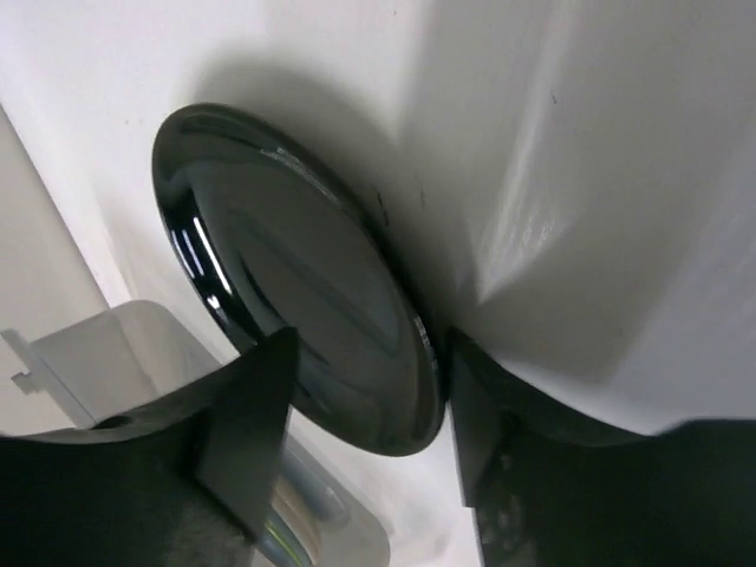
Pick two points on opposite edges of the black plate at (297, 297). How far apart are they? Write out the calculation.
True size ≈ 15.3 cm
Opposite edges: (196, 107), (395, 457)
Apparent size = √((395 - 196)² + (457 - 107)²) = 403 px
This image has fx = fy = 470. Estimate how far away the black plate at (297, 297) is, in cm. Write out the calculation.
Distance from the camera = focal length × true size / apparent size = 470 × 15.3 / 403 = 17.8 cm
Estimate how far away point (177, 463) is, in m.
0.067
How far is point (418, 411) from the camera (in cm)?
16.9
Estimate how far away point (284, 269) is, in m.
0.179
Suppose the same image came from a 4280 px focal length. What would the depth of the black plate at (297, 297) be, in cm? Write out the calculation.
Distance from the camera = focal length × true size / apparent size = 4280 × 15.3 / 403 = 162.5 cm
